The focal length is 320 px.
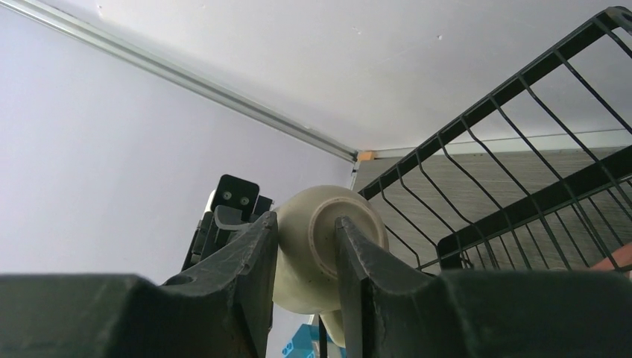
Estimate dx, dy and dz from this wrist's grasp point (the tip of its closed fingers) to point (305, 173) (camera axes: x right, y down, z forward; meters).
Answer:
(-0.015, -0.042, 0.675)

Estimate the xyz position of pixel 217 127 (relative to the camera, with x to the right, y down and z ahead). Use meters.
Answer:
(-0.209, -0.124, 0.716)

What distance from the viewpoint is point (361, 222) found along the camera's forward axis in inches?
5.53

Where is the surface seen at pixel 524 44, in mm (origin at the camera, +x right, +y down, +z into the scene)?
(202, -132, 303)

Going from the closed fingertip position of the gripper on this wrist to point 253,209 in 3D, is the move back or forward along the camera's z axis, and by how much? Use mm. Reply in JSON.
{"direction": "forward", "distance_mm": 175}

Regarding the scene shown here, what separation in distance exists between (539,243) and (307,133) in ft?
1.733

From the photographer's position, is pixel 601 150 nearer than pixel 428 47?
No

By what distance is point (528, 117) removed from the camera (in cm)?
42.2

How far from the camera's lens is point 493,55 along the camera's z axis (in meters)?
0.331

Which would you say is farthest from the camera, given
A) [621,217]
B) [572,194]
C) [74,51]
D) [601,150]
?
[74,51]

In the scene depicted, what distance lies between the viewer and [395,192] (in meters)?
0.661

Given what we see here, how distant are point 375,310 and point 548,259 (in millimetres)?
421

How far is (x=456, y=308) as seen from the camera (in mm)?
37

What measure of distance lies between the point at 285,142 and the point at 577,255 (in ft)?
1.953

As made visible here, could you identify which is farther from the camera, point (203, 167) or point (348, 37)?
point (203, 167)

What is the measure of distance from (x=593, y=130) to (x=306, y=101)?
0.433m

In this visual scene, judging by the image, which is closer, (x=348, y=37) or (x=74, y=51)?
(x=348, y=37)

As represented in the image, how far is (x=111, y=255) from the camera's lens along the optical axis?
2.073ft

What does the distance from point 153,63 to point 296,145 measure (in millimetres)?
356

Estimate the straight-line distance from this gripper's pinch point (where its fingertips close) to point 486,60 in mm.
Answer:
310

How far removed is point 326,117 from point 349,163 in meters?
0.234

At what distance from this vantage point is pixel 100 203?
2.032 feet

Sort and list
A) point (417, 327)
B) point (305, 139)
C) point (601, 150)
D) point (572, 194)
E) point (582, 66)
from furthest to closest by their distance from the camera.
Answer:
point (305, 139)
point (601, 150)
point (582, 66)
point (572, 194)
point (417, 327)

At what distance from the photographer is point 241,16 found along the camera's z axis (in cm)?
41.3

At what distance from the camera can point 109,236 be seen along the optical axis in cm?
62.8

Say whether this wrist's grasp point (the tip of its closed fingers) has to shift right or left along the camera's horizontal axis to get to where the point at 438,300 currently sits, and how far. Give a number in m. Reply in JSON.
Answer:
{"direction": "right", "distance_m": 0.019}

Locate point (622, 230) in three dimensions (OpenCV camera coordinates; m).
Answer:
(0.326, 0.050, 0.335)
